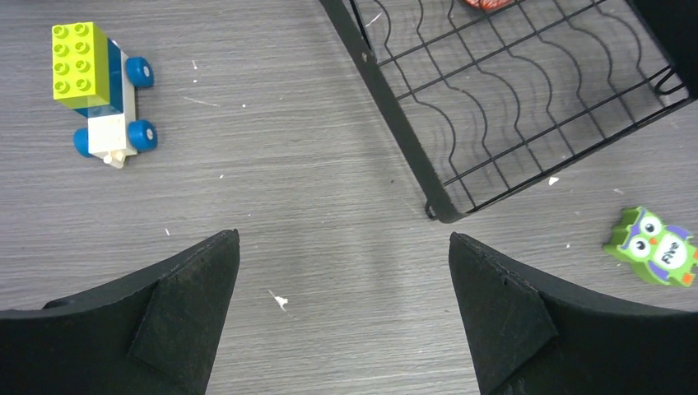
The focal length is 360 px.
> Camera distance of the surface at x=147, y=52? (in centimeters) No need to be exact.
35 cm
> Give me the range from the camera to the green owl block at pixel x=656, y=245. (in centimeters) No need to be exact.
31 cm
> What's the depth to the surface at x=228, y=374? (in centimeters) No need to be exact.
30 cm
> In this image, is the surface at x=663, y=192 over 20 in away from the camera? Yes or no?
No
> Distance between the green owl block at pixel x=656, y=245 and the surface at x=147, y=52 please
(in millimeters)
514 mm
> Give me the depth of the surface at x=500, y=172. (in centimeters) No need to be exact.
33 cm
